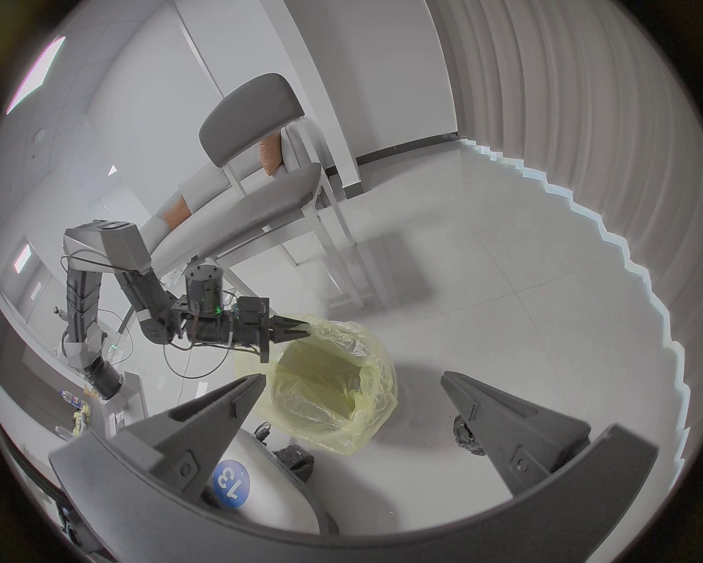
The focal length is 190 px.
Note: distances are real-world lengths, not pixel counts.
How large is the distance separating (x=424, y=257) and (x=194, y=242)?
6.348 ft

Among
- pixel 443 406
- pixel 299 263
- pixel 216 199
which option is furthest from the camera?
pixel 216 199

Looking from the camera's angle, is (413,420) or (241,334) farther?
(413,420)

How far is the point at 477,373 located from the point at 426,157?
1.719 metres

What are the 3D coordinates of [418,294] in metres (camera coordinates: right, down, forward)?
(0.233, 0.042, 0.632)

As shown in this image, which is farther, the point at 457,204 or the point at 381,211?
the point at 381,211

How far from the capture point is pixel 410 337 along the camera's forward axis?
1.796ft

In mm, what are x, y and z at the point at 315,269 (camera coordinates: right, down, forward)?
(-175, -64, 924)

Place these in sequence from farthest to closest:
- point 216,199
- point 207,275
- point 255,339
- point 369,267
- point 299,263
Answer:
1. point 216,199
2. point 299,263
3. point 369,267
4. point 255,339
5. point 207,275

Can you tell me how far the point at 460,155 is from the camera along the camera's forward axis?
127.2cm

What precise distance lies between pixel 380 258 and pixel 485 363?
1.826ft

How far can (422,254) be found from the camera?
2.423ft

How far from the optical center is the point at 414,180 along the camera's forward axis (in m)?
1.185

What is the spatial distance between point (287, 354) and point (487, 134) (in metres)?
1.956

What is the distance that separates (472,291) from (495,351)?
8.26 inches

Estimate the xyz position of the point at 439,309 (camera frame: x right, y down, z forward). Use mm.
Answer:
(283, 86, 569)

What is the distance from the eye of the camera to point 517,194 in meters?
0.764

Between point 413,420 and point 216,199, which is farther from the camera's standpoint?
point 216,199

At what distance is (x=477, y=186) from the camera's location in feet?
3.014

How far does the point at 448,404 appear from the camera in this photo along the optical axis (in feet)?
1.303

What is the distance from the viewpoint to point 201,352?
0.839m

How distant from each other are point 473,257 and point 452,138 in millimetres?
1748

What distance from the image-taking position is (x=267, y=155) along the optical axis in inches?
38.56
